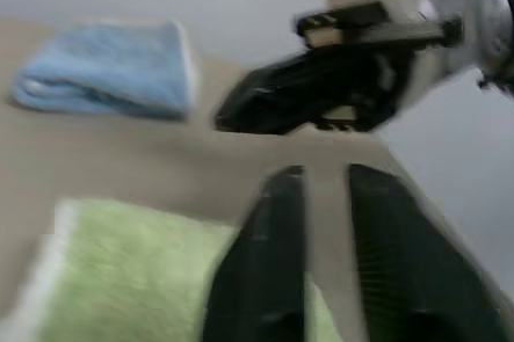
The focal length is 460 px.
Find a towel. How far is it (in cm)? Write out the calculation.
Position in the image: (100, 66)
Endpoints: (20, 70), (195, 70)
Apparent size = 195 - 20 = 175 px
True size ≈ 13.5 cm
Depth = focal length * true size / apparent size = 460 * 13.5 / 175 = 35.5 cm
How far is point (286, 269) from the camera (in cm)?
6.5
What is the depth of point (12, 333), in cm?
16.2
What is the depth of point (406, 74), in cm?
23.1
